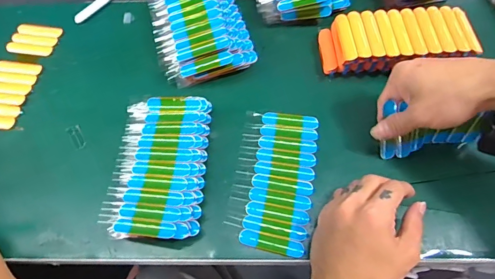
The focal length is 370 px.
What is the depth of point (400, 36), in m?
0.41
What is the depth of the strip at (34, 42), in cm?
48.6
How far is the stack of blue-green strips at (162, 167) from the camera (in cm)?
39.0
